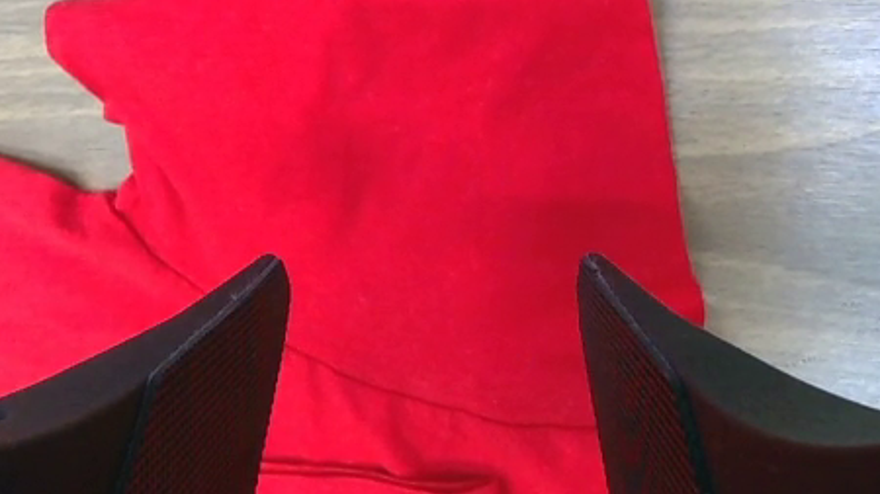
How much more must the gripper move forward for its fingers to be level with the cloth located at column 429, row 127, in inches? 2.7 inches.
